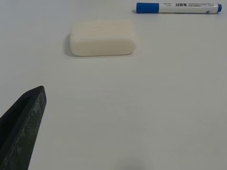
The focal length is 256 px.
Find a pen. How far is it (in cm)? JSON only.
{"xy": [178, 8], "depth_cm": 42.8}
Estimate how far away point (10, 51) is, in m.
0.347
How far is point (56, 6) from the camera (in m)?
0.467
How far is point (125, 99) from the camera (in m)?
0.268
